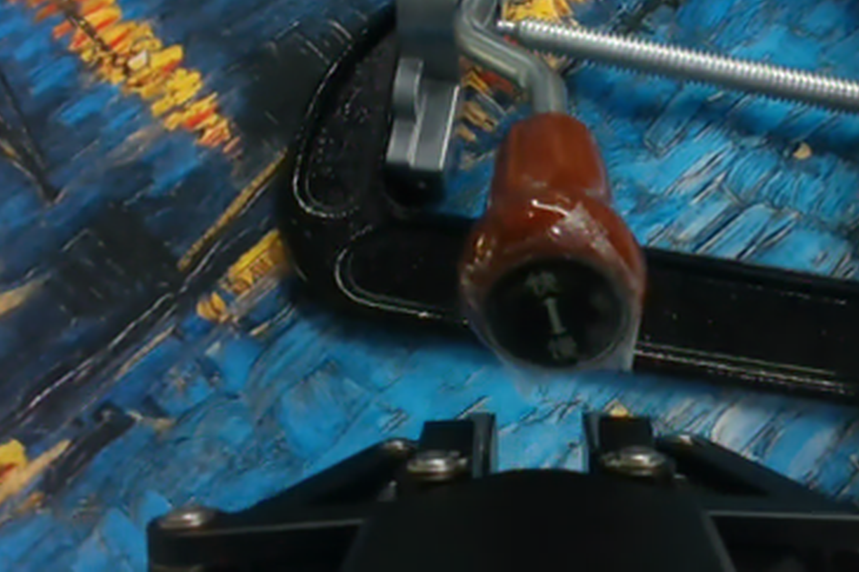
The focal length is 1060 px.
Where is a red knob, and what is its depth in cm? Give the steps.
Location: (551, 269)
Opposite edges: (469, 241), (636, 241)
Span in the image = 636 - 469 = 167 px
True span ~ 3.6 cm
Distance = focal length * true span / span in the image = 1060 * 3.6 / 167 = 22.9 cm
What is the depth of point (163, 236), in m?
0.41
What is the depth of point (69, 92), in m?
0.43
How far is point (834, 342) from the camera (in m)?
0.39
